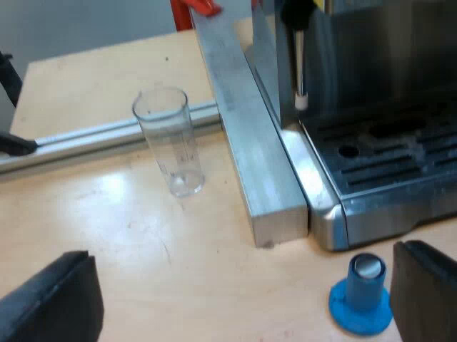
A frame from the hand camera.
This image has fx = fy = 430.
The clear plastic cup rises 11.0 cm from the table.
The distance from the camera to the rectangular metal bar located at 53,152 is 51.0 cm.
